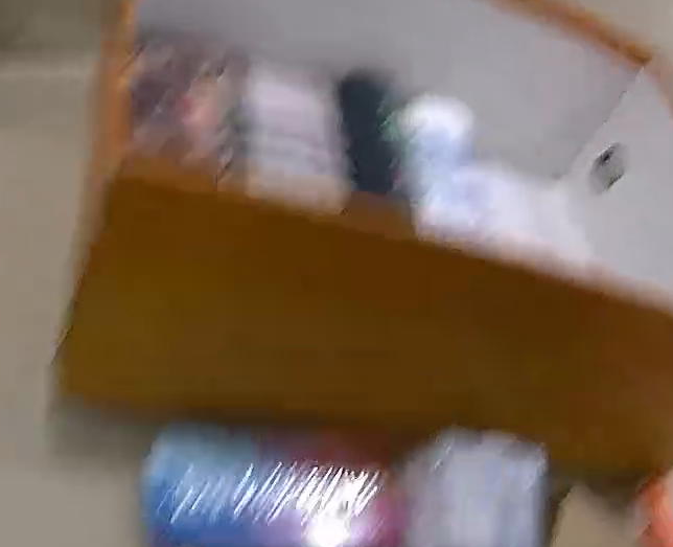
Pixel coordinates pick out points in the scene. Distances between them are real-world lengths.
Any idea how far point (331,492) is from point (17,72)?
Answer: That's roughly 26.2 cm.
Any idea how far point (215,92) is from point (276,509)?
Answer: That's roughly 21.3 cm.
Any idea how far point (415,489) is from point (453,500)?
Answer: That's roughly 1.8 cm.
Looking at this photo, what's the depth of point (453,500)?
Answer: Around 26.4 cm.
Please report the distance between the lens and point (415,489).
Answer: Its depth is about 27.7 cm.
Find which of point (331,492) and point (17,72) lies farther from the camera.
Answer: Point (17,72), I'd say.
